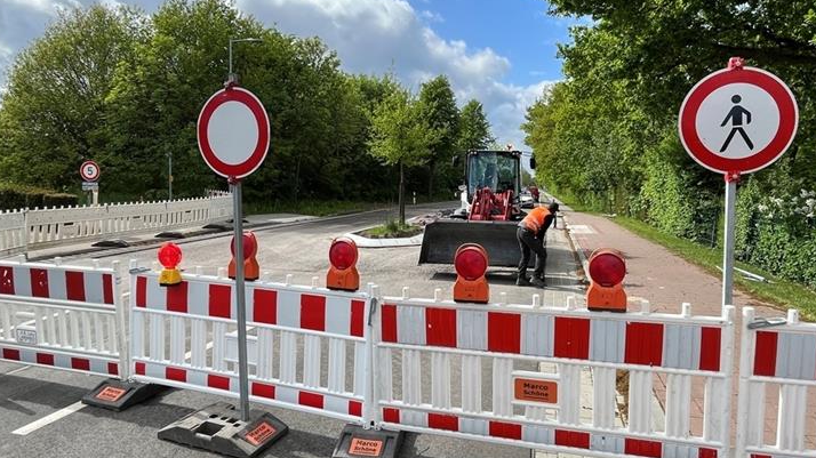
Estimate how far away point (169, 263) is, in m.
4.125
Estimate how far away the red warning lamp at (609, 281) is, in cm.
316.0
